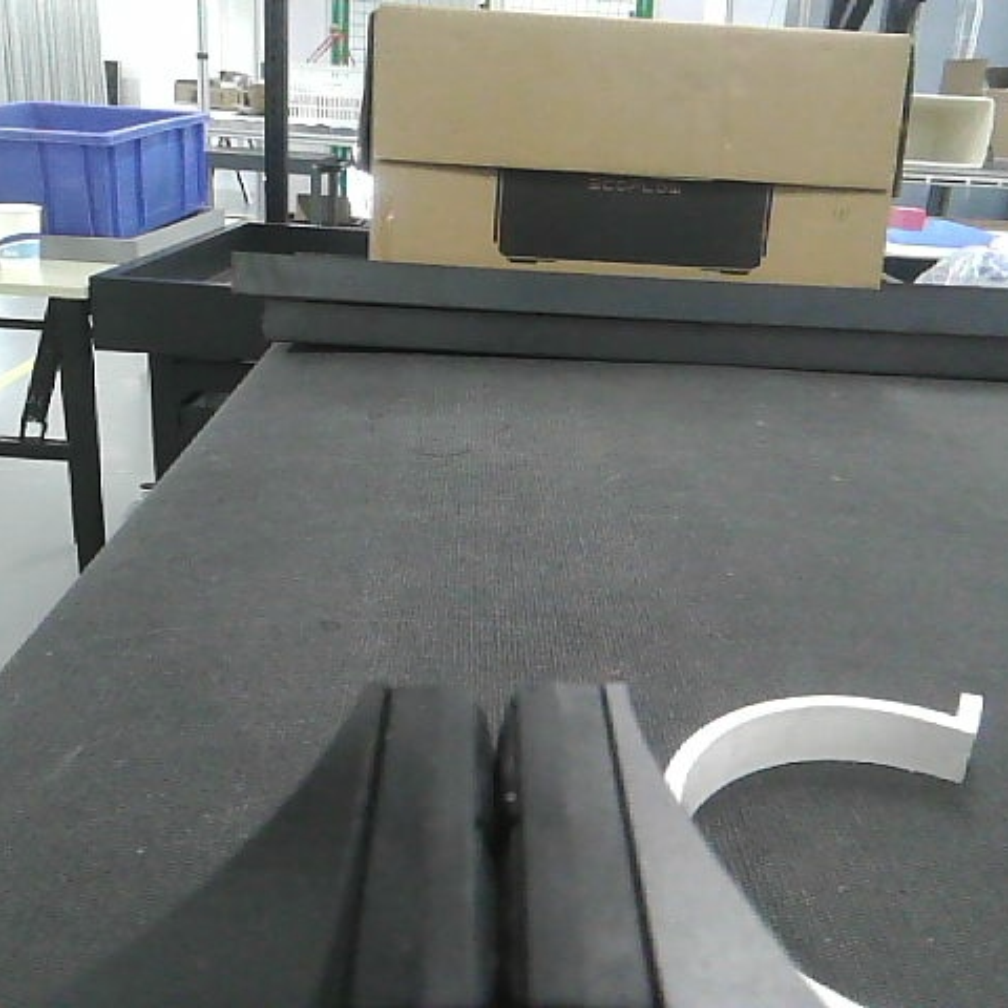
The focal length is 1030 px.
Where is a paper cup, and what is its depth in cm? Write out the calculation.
Position in the image: (17, 221)
Opposite edges: (13, 204), (13, 265)
Size in the image = 265 - 204 = 61 px
Physical size ≈ 7.7 cm
Distance from the camera = focal length · physical size / size in the image = 1030 · 7.7 / 61 = 130.0 cm
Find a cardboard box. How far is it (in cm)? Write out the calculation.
Position in the image: (538, 141)
Opposite edges: (366, 132), (897, 162)
Size in the image = √((897 - 366)² + (162 - 132)²) = 532 px
Physical size ≈ 45.8 cm
Distance from the camera = focal length · physical size / size in the image = 1030 · 45.8 / 532 = 88.7 cm
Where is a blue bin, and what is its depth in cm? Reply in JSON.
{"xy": [110, 169], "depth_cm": 141.5}
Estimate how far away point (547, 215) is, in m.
0.906
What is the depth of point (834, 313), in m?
0.906
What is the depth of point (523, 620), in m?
0.474
